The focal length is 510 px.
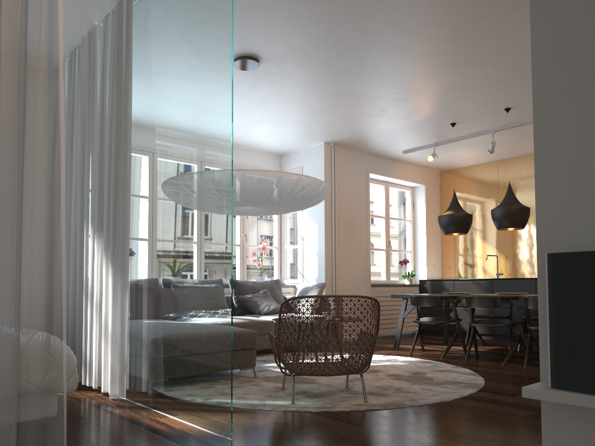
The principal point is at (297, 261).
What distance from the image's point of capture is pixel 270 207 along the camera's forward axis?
4392mm

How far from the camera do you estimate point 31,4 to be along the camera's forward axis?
2.09 metres

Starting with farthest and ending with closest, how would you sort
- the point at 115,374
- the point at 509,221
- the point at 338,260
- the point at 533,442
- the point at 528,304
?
1. the point at 338,260
2. the point at 509,221
3. the point at 528,304
4. the point at 115,374
5. the point at 533,442

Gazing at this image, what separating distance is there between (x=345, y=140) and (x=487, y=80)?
7.74 feet

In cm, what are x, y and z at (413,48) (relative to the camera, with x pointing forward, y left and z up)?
(436, -98, 181)

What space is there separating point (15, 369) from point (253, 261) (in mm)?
5435

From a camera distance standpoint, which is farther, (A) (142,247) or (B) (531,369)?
(B) (531,369)

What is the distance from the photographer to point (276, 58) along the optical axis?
178 inches

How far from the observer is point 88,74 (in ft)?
13.1

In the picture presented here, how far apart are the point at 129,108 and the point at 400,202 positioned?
53.3 metres

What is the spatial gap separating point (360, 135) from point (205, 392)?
4.89 m

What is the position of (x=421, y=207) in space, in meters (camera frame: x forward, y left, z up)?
(8.74, -2.11, 0.93)

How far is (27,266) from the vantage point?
6.69 feet

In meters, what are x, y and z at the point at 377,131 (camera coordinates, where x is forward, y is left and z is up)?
(6.68, -1.05, 1.69)

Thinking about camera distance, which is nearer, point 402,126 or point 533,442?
point 533,442

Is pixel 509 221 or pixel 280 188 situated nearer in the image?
pixel 280 188

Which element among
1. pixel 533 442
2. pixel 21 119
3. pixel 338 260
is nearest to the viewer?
pixel 21 119

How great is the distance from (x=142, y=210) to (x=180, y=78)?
90cm

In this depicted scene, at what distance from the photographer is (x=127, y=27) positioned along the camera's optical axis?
11.5 feet

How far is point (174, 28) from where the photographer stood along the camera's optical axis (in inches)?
125

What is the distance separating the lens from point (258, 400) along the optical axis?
3.43 meters

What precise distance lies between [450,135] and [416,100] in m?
1.48

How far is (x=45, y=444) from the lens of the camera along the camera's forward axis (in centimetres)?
201
